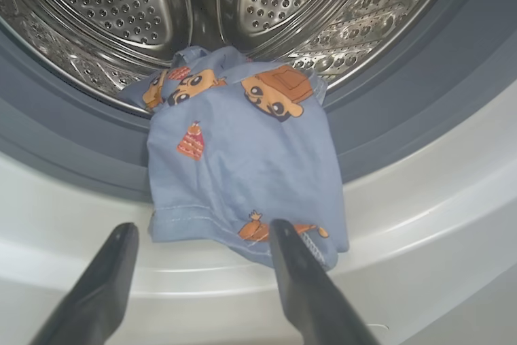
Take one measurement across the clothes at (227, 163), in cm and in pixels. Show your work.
Actual size ≈ 9.9 cm
Opposite edges: (148, 177), (333, 145)
Apparent size = √((333 - 148)² + (177 - 145)²) = 188 px
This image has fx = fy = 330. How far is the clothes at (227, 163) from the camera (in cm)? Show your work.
Depth = focal length × actual size / apparent size = 330 × 9.9 / 188 = 17.4 cm
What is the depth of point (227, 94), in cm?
18.6
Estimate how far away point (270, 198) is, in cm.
17.2
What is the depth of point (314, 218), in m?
0.17
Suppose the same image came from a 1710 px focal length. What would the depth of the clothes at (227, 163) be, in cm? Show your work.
Depth = focal length × actual size / apparent size = 1710 × 9.9 / 188 = 90.0 cm
